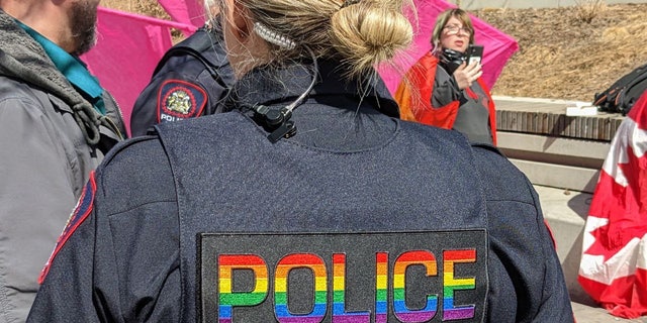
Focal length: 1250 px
Not the pixel distance, the real one: how far is the officer's dark uniform jacket seen at [185, 82] from the collar of police uniform seen at [299, 82]? -> 2.7 ft
Tell me the distance from the camera to the officer's dark uniform jacket seen at [185, 82]. -> 7.5 ft
What's the distance to the collar of police uniform seen at [299, 82] from the camera position? -> 4.9 ft
Let me know the depth of the spot at [433, 42]. -> 10.6 ft
From where this photo was taken, how far away is the spot at [79, 224]? -> 4.7 ft
What's the z-distance of the spot at [236, 30] from the camera? -> 4.9 ft
